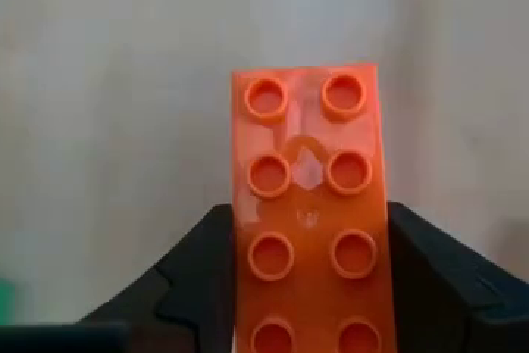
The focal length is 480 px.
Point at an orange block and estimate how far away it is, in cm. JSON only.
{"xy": [316, 331], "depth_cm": 9.2}
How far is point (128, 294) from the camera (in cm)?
6.6
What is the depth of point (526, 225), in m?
0.13
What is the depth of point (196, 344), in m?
0.07
